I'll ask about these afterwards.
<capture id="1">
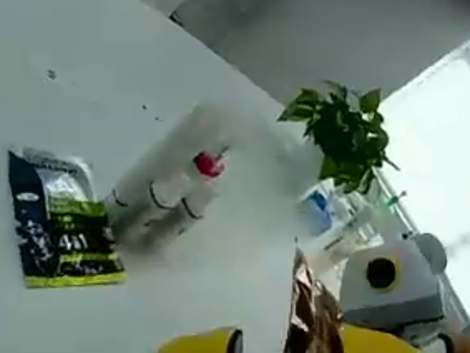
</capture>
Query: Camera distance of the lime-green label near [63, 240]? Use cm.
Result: 31.5 cm
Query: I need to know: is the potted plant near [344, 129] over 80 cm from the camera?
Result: Yes
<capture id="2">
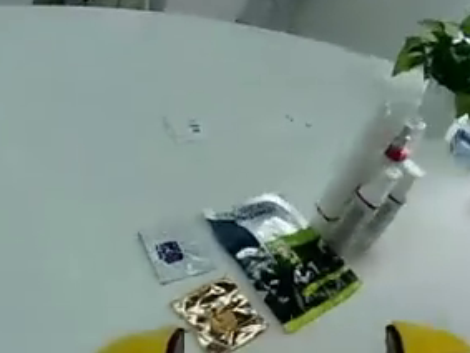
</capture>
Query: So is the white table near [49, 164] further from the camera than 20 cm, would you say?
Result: Yes
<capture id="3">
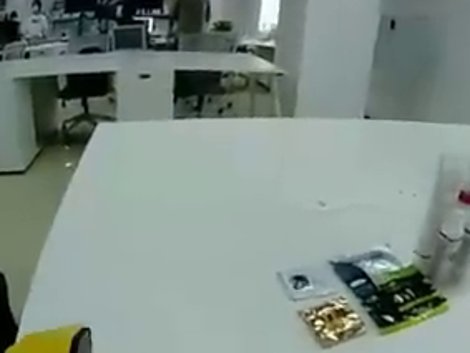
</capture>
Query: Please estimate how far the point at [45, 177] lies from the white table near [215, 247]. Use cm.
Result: 221.7 cm
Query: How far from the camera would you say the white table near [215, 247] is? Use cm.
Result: 50.8 cm
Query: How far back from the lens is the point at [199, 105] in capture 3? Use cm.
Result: 333.1 cm
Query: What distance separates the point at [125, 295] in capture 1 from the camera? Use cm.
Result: 34.0 cm
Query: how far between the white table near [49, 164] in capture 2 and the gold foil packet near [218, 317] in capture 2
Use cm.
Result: 24.6 cm
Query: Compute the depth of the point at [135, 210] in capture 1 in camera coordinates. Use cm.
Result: 35.6 cm
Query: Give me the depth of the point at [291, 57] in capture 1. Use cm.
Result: 276.1 cm
